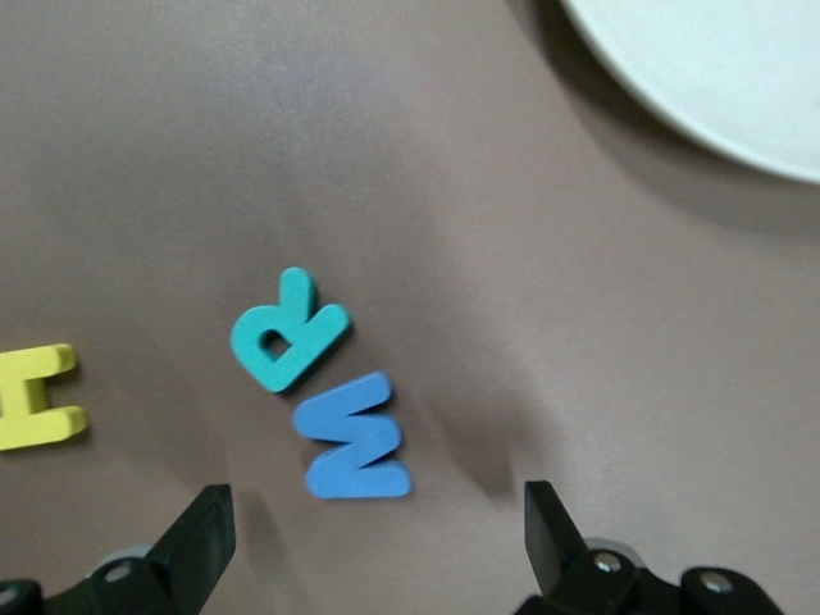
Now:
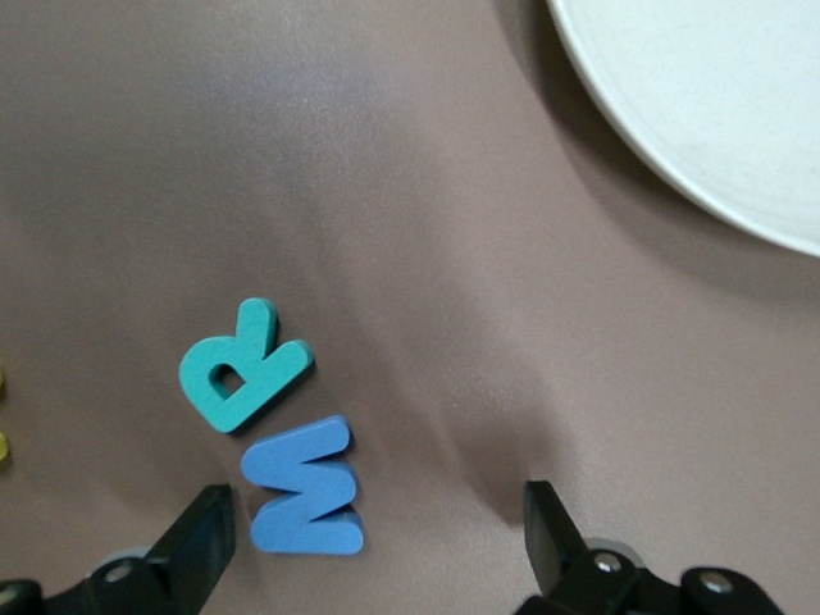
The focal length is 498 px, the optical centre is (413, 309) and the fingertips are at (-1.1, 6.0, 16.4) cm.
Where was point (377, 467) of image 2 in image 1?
[417, 416]
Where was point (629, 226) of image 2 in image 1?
[639, 174]
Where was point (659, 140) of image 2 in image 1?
[663, 88]
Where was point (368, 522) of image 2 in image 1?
[412, 466]
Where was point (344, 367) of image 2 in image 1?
[380, 325]
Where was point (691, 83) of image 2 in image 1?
[690, 30]
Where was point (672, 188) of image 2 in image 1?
[678, 134]
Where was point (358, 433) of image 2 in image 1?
[397, 386]
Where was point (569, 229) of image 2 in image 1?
[581, 182]
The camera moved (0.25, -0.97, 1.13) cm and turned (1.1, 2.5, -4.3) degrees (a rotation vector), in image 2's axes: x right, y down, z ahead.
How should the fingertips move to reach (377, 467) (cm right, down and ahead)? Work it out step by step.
Same point in image 1: (417, 416)
Lens distortion: small
With the camera's turn undone = (417, 416) rotated by (-1.1, -2.5, 4.3) degrees = (387, 425)
Parallax in y = 425 − 467 = -42 px
Pixels from centre = 425 − 309 = 116 px
Depth = (focal length × move down − pixels from centre × move ahead) / parallax = (498 × (-0.97) − 116 × 1.13) / (-42) = (-483.06 − 131.08) / (-42) = -614.14 / (-42) = 14.6 cm
Right of the camera = (x − centre x) × depth / focal length = (377 − 413) × 14.6 / 498 = -1.1 cm
Down from the camera = (y − centre y) × depth / focal length = (467 − 309) × 14.6 / 498 = 4.6 cm
From the fingertips = (right, down, depth) − fingertips = (-1.1, 4.6, 14.6) − (-1.1, 6.0, 16.4) = (0.0, -1.4, -1.8) cm
Would the fingertips close on that exact spot? maybe
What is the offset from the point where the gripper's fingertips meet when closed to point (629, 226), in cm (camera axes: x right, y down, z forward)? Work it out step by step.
Same point in image 1: (639, 174)
Lens distortion: small
With the camera's turn undone = (639, 174) rotated by (-1.1, -2.5, 4.3) degrees = (621, 203)
Parallax in y = 203 − 226 = -23 px
Pixels from centre = 203 − 309 = -106 px
Depth = (focal length × move down − pixels from centre × move ahead) / parallax = (498 × (-0.97) − (-106) × 1.13) / (-23) = (-483.06 − (-119.78)) / (-23) = -363.28 / (-23) = 15.8 cm
Right of the camera = (x − centre x) × depth / focal length = (629 − 413) × 15.8 / 498 = 6.9 cm
Down from the camera = (y − centre y) × depth / focal length = (226 − 309) × 15.8 / 498 = -2.6 cm
From the fingertips = (right, down, depth) − fingertips = (6.9, -2.6, 15.8) − (-1.1, 6.0, 16.4) = (8.0, -8.6, -0.6) cm
Would the fingertips close on that exact spot? no
